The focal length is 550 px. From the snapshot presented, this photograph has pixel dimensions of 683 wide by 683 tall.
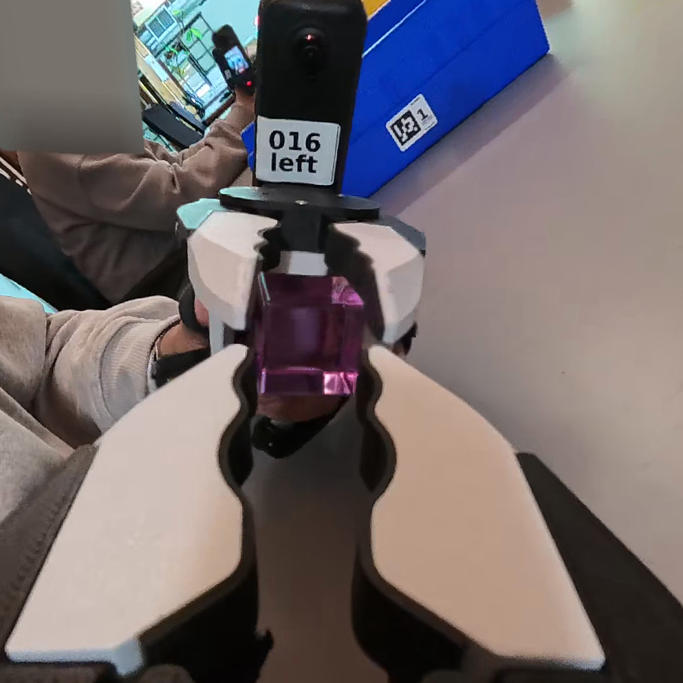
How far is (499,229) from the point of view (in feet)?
1.16

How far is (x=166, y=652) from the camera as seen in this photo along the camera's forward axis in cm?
6.2

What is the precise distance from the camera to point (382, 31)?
67.5 centimetres

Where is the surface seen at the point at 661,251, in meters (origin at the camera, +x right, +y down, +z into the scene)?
(0.137, -0.037, 0.253)

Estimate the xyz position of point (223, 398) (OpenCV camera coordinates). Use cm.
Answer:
(-2.4, 1.2, 10.6)

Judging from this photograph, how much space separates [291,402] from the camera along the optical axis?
0.24 m

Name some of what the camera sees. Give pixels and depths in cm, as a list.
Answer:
- blue bin (442, 46): 49.8 cm

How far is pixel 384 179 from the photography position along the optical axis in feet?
1.78

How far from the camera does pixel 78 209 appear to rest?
1.12m

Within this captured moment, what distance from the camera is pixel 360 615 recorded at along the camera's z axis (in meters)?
0.07

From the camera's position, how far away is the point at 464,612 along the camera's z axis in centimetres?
6.8
